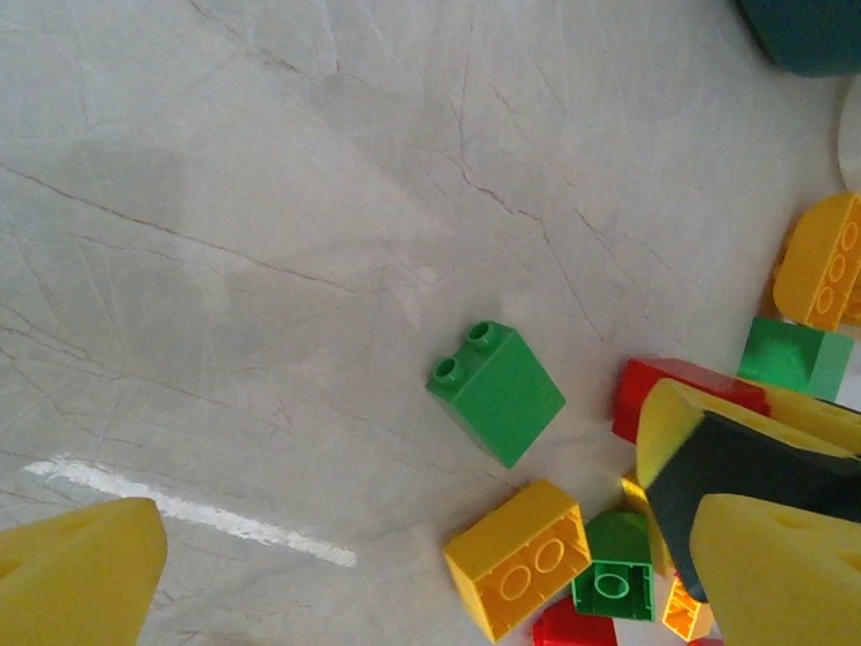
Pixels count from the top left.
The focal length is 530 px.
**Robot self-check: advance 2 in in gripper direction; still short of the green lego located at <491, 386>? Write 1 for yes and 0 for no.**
1

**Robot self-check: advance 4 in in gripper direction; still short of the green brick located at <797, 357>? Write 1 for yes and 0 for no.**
1

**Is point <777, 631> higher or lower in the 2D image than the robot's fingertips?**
lower

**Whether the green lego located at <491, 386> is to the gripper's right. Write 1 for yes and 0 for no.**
1

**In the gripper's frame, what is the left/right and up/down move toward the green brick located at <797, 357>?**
right 171 mm; down 46 mm

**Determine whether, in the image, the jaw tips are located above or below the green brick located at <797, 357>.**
below

